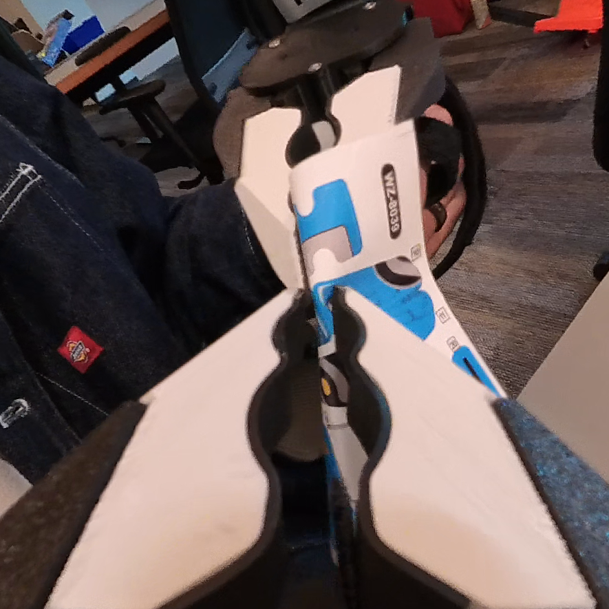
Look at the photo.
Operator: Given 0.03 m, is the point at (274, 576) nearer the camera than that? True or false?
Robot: false
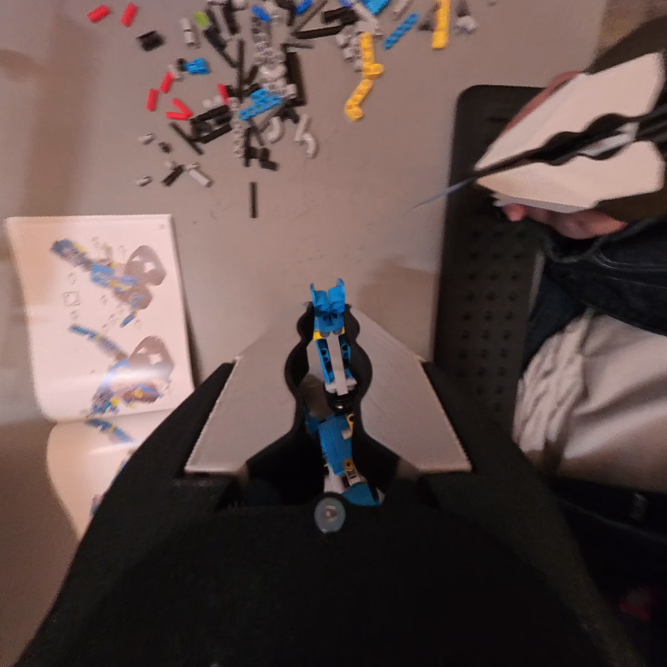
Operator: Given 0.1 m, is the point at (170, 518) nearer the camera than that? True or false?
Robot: true
